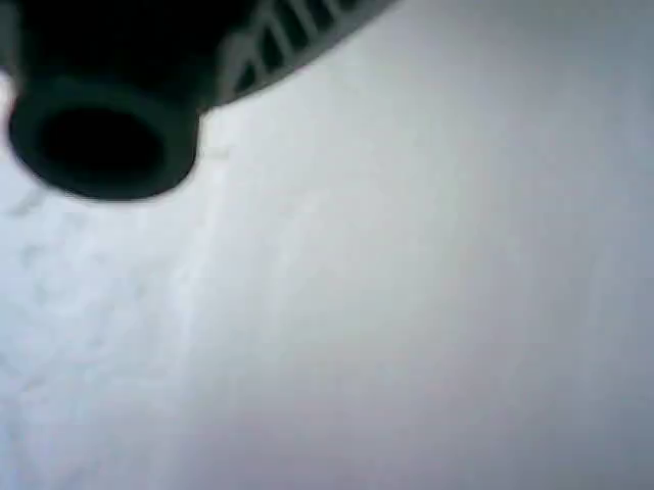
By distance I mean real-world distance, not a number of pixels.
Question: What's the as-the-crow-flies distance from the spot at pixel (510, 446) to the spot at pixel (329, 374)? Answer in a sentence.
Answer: Between the spot at pixel (510, 446) and the spot at pixel (329, 374), the distance is 0.103 m.

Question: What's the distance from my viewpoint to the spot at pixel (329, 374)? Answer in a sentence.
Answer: The z-distance from the camera to the spot at pixel (329, 374) is 0.234 m.

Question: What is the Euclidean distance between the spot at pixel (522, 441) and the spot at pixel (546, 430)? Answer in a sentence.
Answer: In the real scene, the spot at pixel (522, 441) and the spot at pixel (546, 430) are separated by 0.013 m, point to point.

